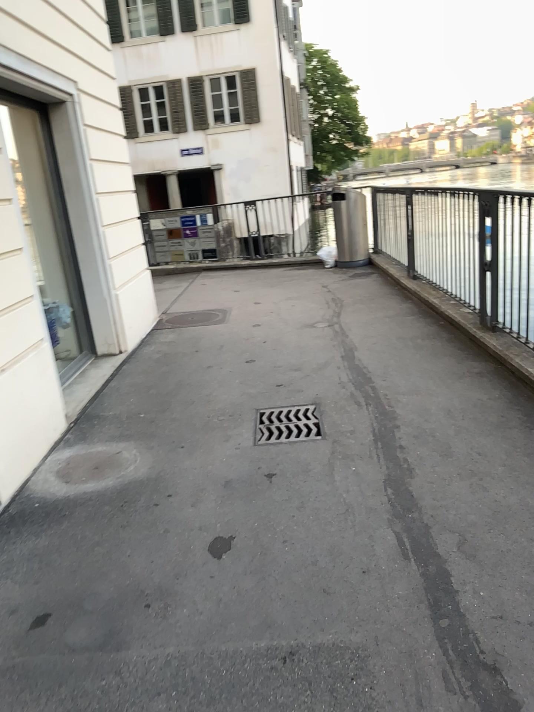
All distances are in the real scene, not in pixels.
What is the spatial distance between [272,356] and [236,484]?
6.90 ft

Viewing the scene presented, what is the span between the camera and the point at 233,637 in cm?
187

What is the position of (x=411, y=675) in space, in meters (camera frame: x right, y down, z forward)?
(0.40, 0.90, 1.65)

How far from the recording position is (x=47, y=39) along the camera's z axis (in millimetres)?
4281

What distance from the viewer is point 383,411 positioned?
3510 mm

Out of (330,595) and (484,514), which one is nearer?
(330,595)

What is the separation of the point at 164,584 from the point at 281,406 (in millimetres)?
1763

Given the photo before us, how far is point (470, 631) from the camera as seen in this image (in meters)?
1.78

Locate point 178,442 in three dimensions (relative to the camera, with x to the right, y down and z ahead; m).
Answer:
(-0.51, 0.50, 3.39)

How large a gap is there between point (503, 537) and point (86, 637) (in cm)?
151

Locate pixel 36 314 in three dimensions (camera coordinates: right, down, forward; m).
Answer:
(-1.34, -0.23, 3.44)

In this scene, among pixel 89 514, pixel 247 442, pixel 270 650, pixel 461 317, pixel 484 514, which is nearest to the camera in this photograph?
pixel 270 650

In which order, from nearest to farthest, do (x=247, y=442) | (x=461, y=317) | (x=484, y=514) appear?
(x=484, y=514) < (x=247, y=442) < (x=461, y=317)

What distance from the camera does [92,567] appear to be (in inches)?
90.5

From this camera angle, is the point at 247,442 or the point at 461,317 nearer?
the point at 247,442

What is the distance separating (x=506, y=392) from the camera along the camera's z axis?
11.6 feet

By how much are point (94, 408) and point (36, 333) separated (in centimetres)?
76

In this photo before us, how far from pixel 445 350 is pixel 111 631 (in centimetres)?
326

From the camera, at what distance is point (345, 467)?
290 centimetres

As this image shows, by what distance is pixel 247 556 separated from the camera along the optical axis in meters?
2.27

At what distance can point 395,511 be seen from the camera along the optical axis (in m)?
2.46

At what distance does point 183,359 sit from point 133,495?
225cm

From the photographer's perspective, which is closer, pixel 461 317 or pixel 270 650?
pixel 270 650
